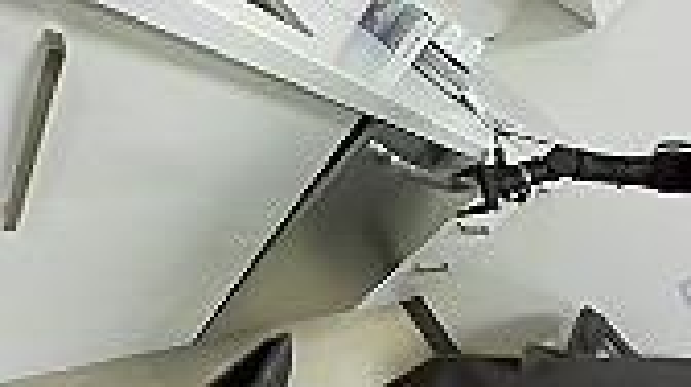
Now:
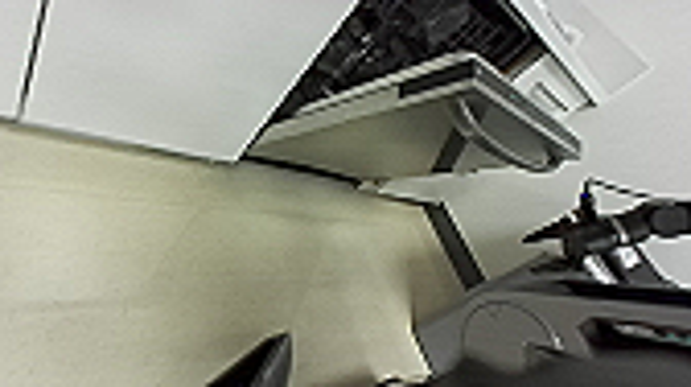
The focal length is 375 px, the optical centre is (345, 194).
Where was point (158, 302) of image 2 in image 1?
out of view
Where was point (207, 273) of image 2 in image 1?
out of view
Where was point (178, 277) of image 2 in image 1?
out of view
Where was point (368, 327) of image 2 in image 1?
out of view
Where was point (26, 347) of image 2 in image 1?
out of view
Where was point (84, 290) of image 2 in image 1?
out of view
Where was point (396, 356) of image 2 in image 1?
out of view
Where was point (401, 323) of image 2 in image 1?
out of view
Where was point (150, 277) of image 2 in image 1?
out of view
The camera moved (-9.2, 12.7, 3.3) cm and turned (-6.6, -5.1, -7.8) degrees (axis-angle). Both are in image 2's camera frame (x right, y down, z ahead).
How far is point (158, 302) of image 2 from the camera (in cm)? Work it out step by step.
Same point in image 1: out of view, so can't triangulate
Depth by eye ≈ 82.7 cm
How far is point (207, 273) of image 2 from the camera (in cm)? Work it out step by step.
Same point in image 1: out of view, so can't triangulate
Depth by eye ≈ 93.8 cm
